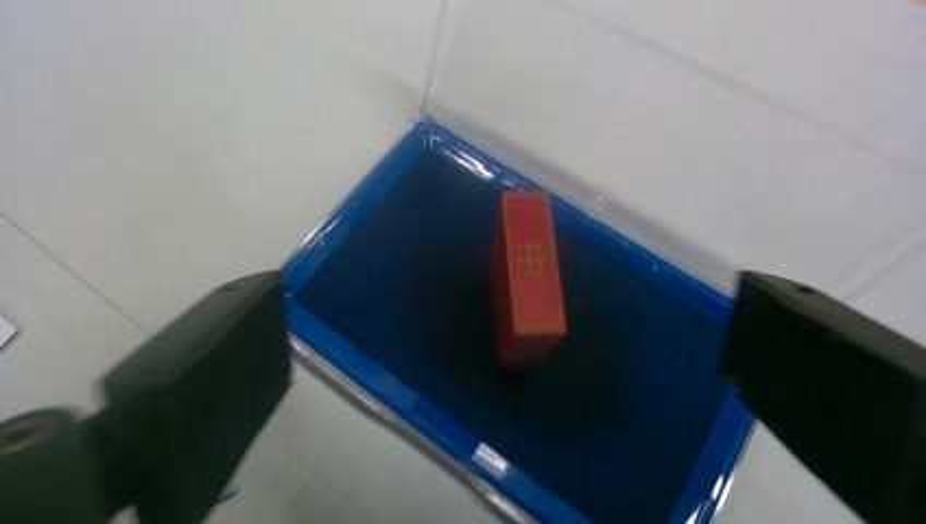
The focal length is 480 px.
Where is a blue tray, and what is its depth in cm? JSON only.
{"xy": [603, 435], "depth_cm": 12.5}
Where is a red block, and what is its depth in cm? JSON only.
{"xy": [525, 260], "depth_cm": 9.8}
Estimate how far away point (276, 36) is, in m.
0.198
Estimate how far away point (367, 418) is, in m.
0.139
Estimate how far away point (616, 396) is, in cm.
12.9
